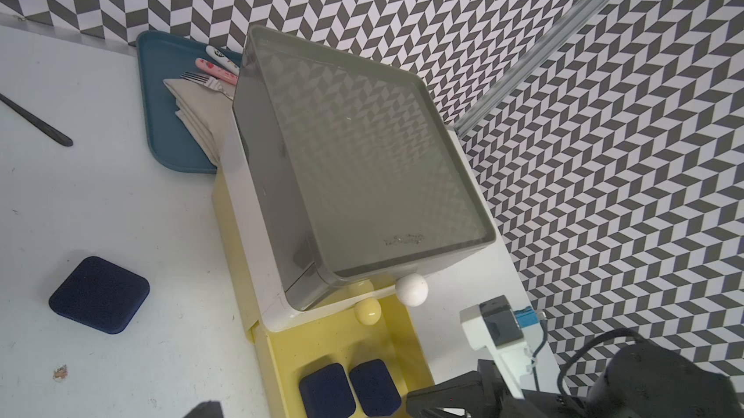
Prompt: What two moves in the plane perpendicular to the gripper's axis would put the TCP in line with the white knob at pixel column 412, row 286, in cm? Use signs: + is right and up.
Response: (5.6, -6.3)

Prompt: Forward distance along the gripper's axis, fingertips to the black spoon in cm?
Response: 26.7

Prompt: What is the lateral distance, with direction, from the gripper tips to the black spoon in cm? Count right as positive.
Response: -31.3

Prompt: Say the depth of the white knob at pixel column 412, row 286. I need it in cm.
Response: 26.0

